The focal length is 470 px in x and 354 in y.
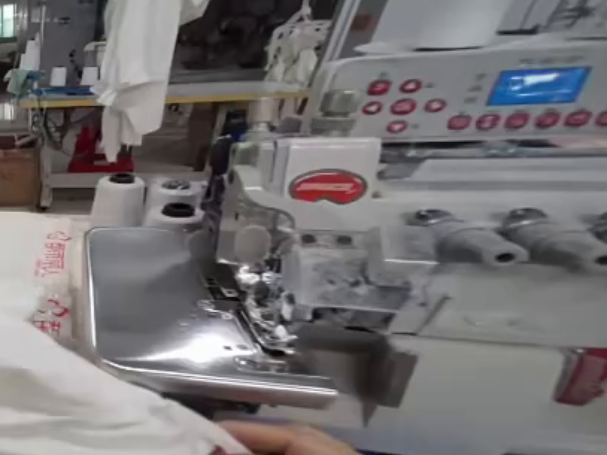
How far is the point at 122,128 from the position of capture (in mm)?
1211

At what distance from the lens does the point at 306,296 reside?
0.266 metres

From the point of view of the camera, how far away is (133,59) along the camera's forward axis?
100.0 centimetres

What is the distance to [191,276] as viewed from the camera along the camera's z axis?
389mm

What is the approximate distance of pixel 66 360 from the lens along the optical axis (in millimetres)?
235

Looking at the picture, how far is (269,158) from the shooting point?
0.996 feet

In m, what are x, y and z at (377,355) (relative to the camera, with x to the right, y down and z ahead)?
(0.039, 0.096, 0.360)

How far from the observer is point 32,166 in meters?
2.381

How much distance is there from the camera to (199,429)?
251 millimetres

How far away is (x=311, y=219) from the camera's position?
285mm

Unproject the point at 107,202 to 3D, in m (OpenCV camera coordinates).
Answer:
(-0.178, -0.041, 0.582)

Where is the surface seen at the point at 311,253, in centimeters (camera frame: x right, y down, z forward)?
(0.8, 1.6, 27.6)
